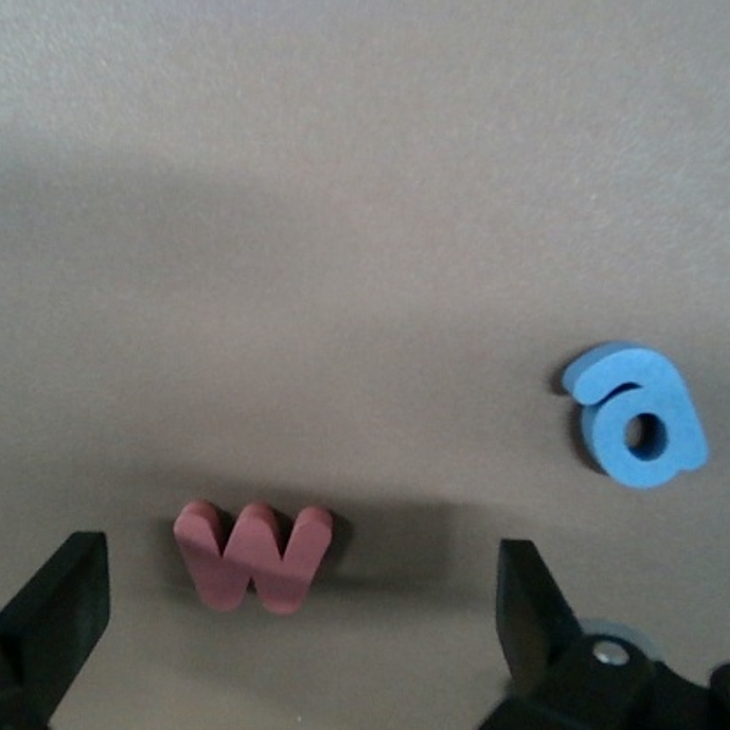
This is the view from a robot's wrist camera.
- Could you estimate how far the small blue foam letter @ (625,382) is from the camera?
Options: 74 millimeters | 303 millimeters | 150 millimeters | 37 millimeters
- 150 millimeters
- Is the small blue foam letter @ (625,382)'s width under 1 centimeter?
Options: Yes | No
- No
